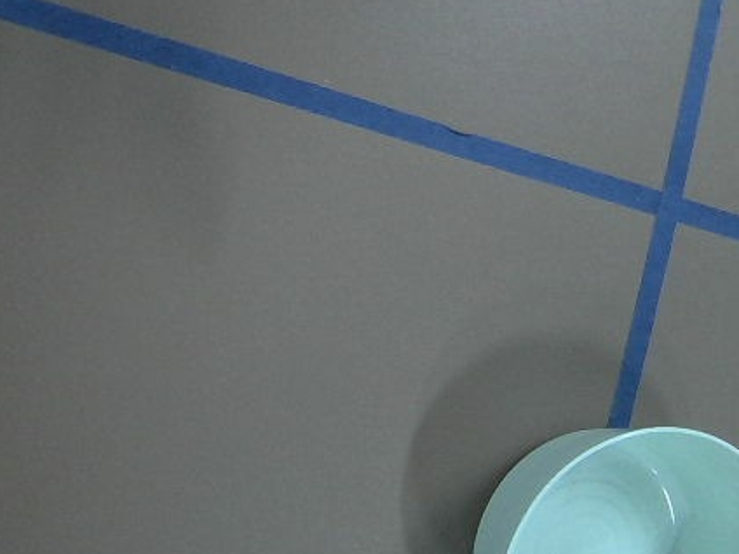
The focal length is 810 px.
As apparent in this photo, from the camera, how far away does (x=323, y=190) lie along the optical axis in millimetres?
287

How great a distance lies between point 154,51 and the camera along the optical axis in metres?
0.27

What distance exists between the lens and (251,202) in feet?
0.92

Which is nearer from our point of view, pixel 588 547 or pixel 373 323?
pixel 373 323

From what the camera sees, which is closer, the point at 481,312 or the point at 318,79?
the point at 318,79

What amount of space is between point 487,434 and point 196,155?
14.9 cm

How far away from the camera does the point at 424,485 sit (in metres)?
0.30

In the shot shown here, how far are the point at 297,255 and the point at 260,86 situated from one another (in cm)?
6.0

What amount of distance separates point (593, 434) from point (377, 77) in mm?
149

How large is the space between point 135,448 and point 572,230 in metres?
0.18

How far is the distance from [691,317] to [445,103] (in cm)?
13.3

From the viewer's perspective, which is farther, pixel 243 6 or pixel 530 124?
pixel 530 124

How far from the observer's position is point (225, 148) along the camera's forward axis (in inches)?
10.90

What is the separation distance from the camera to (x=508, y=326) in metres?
0.31

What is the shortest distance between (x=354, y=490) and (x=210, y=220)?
11.1 cm

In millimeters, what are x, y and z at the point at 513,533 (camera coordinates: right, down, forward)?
(46, 83, 263)

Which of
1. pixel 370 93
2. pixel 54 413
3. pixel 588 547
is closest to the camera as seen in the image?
pixel 54 413

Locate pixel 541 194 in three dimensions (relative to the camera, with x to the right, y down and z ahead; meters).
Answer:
(0.065, -0.032, 0.309)

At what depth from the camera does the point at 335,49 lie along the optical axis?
285 mm

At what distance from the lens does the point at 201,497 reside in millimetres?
282

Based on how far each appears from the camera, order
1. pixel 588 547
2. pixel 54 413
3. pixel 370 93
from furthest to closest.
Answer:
pixel 588 547 → pixel 370 93 → pixel 54 413

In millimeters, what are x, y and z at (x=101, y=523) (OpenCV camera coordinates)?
(-91, 83, 273)

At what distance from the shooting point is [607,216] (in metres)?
0.32
